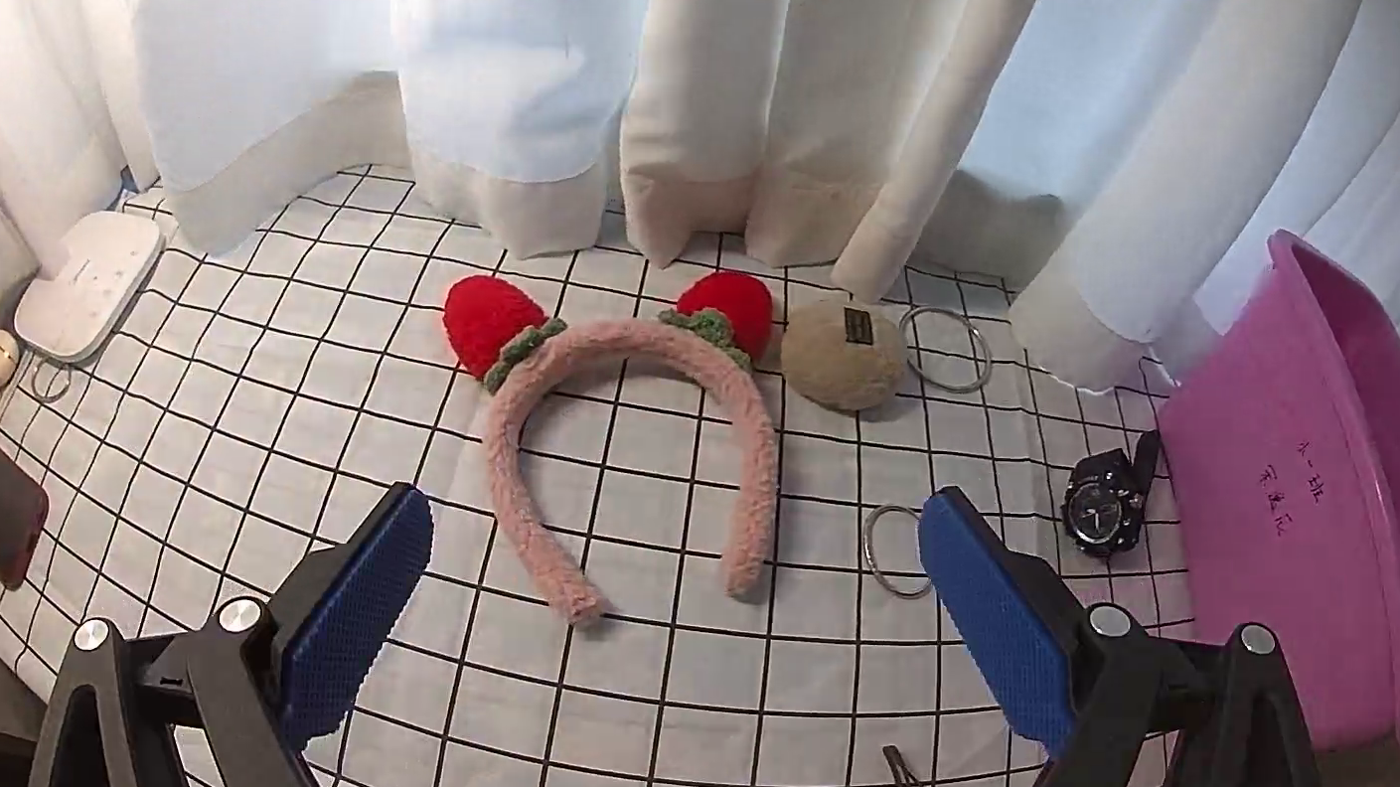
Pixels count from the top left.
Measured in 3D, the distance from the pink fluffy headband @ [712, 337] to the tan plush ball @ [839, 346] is 0.072m.
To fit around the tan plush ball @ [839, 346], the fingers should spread 0.073m.
